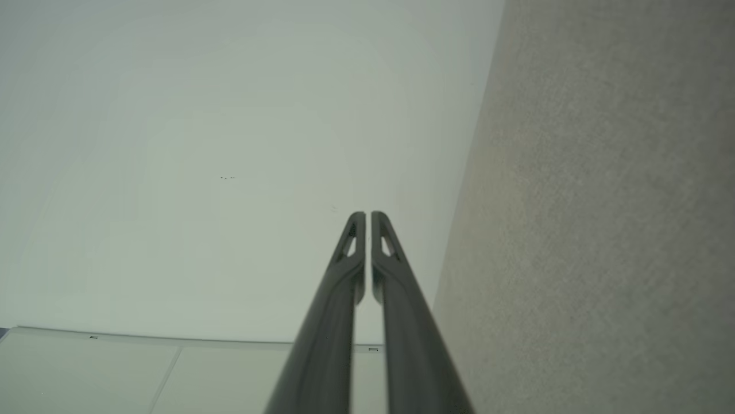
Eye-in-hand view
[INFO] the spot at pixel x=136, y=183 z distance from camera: 563 mm
